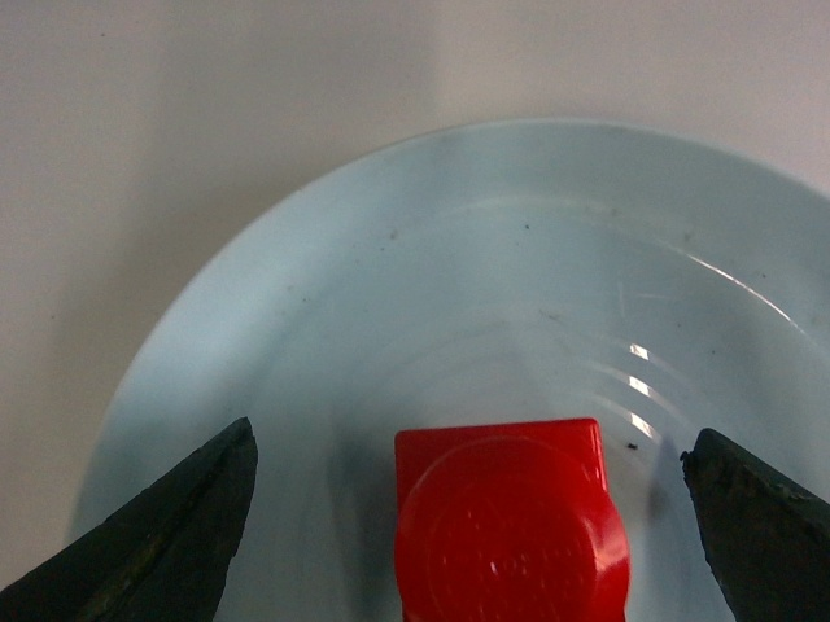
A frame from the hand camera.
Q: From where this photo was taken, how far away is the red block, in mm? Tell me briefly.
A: Its depth is about 68 mm.
